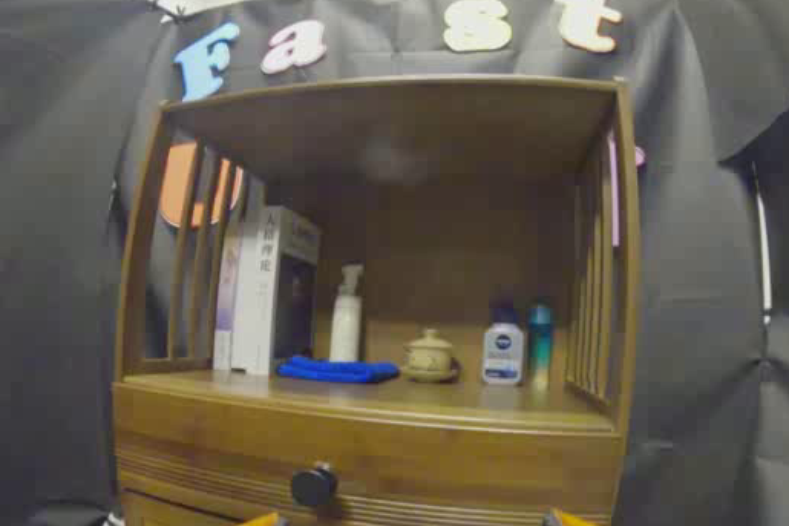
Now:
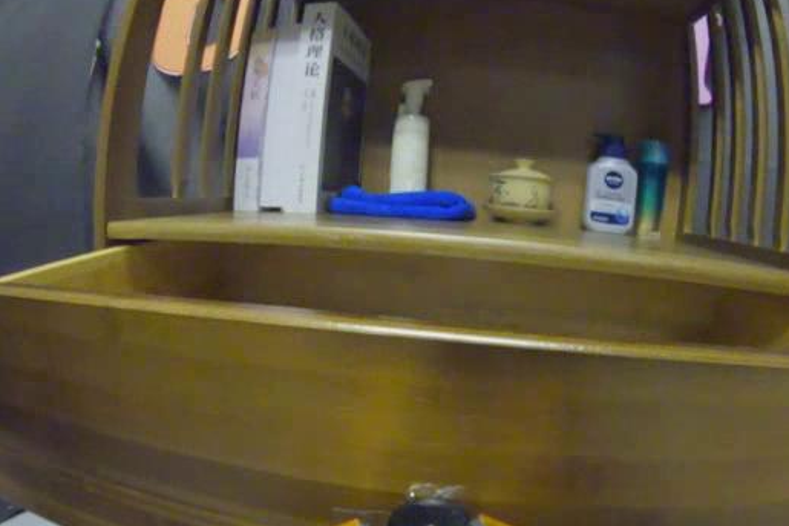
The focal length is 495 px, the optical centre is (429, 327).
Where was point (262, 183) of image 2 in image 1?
[233, 350]
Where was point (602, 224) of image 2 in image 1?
[495, 379]
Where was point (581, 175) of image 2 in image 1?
[480, 339]
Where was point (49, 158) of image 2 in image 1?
[72, 288]
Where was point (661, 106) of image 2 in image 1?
[553, 266]
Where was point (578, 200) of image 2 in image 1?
[477, 359]
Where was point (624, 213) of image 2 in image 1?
[512, 369]
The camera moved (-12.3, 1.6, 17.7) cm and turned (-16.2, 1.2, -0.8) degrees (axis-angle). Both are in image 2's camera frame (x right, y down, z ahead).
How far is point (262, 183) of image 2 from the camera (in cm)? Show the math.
Match in image 1: (233, 350)
Lens distortion: too large to triangulate
Depth ≈ 47.3 cm
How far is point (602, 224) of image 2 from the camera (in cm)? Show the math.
Match in image 1: (495, 379)
Lens distortion: too large to triangulate
Depth ≈ 55.4 cm
